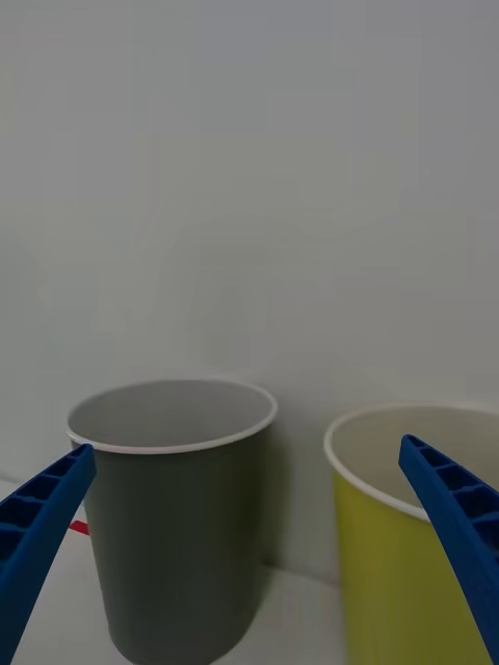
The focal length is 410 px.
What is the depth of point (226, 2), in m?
0.412
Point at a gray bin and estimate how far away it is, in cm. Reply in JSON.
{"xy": [174, 506], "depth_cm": 32.4}
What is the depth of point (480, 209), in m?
0.349
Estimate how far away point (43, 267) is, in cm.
59.4
